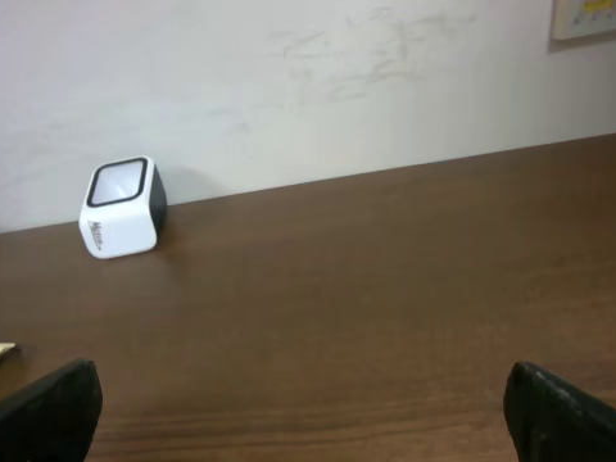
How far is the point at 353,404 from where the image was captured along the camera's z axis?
286mm

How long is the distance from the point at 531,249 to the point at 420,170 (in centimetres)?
23.4

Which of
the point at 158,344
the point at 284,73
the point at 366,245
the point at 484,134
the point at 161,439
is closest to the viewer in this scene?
the point at 161,439

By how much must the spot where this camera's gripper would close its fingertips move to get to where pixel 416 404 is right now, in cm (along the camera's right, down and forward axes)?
(7.4, 8.2, 18.4)

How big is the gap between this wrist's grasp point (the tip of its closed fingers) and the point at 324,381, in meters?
0.23

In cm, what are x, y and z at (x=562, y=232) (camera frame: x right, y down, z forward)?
(25.6, 0.2, 42.0)

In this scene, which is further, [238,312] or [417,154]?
[417,154]

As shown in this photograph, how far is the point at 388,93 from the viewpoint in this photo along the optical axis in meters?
0.58

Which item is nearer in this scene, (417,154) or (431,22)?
(431,22)

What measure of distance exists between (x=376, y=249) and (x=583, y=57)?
40.6 cm

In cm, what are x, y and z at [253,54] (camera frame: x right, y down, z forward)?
(-7.2, -23.3, 54.7)

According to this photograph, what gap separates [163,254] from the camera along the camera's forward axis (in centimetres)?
51.4

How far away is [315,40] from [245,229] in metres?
0.26

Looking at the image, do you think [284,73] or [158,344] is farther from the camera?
[284,73]

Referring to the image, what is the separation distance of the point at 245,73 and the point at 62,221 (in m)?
0.38

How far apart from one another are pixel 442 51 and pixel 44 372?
0.58m

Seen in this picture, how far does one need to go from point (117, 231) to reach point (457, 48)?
49.9 cm

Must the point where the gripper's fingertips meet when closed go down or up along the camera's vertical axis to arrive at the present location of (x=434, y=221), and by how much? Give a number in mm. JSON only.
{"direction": "up", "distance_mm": 46}

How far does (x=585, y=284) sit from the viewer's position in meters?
0.35

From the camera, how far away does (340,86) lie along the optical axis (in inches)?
22.47

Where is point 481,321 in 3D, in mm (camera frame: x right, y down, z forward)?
(139, 72, 334)

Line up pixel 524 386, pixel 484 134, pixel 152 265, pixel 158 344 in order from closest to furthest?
1. pixel 524 386
2. pixel 158 344
3. pixel 152 265
4. pixel 484 134

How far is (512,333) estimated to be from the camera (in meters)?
0.32

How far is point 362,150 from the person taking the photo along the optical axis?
61.6cm

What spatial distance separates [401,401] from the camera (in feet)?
0.93

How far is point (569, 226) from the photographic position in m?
0.43

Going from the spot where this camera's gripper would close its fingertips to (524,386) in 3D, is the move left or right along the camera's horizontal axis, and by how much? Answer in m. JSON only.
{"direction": "right", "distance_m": 0.048}
